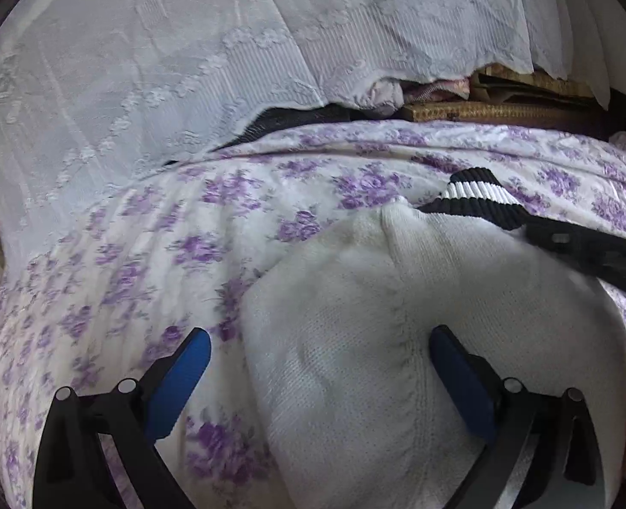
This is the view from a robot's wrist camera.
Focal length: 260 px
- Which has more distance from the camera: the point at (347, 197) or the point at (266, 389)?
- The point at (347, 197).
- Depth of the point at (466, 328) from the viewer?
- About 96mm.
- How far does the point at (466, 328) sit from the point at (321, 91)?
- About 460mm.
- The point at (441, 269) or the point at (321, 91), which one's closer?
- The point at (441, 269).
